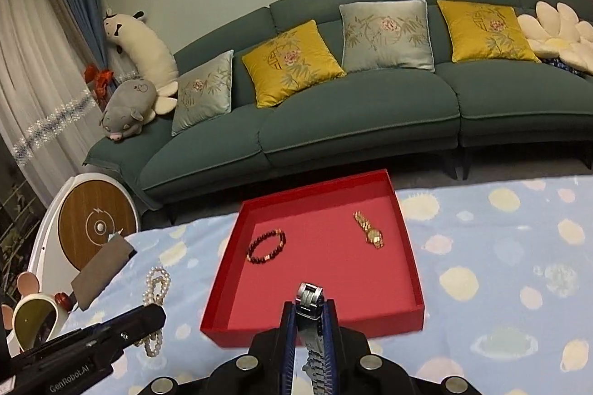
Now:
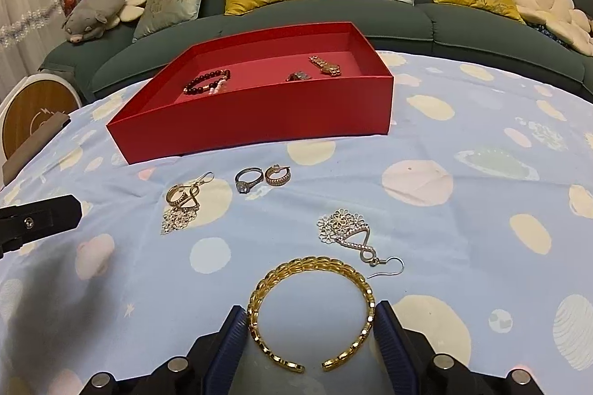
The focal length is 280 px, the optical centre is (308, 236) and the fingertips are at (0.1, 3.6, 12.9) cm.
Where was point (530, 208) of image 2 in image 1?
[521, 383]
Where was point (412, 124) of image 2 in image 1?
[441, 314]
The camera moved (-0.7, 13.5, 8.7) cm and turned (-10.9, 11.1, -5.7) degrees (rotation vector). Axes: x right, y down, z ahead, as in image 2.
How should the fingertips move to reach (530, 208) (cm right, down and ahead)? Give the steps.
Same point in image 1: (521, 383)
Lens distortion: too large to triangulate
Estimated depth ≈ 14.7 cm
Right of the camera ≈ 15.2 cm
Down from the camera ≈ -1.9 cm
Offset = (right, down, depth) - fingertips = (15.2, -1.9, 14.7) - (0.1, 3.6, 12.9) = (15.1, -5.5, 1.8) cm
Between the fingers? no
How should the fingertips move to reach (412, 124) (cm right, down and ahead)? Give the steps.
Same point in image 1: (441, 314)
Lens distortion: too large to triangulate
Estimated depth ≈ 21.2 cm
Right of the camera ≈ 8.8 cm
Down from the camera ≈ -9.5 cm
Offset = (right, down, depth) - fingertips = (8.8, -9.5, 21.2) - (0.1, 3.6, 12.9) = (8.7, -13.1, 8.3) cm
Between the fingers? no
